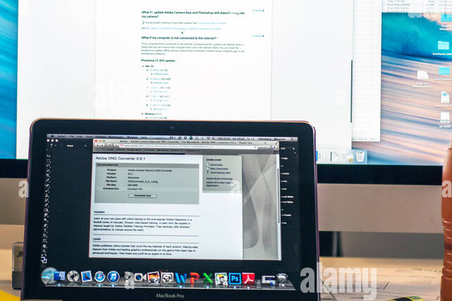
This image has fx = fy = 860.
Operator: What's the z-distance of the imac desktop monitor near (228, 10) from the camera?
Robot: 1109 mm
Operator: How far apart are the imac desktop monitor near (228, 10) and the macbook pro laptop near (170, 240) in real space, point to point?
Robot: 328 mm
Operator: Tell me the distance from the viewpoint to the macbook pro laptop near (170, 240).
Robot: 958 mm
